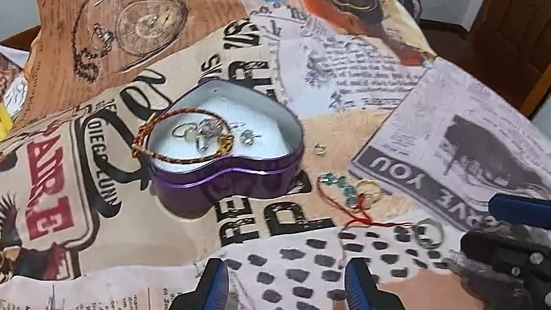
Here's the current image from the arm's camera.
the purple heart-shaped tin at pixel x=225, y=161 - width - 10.5 cm
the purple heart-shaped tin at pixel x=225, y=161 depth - 17.8 cm
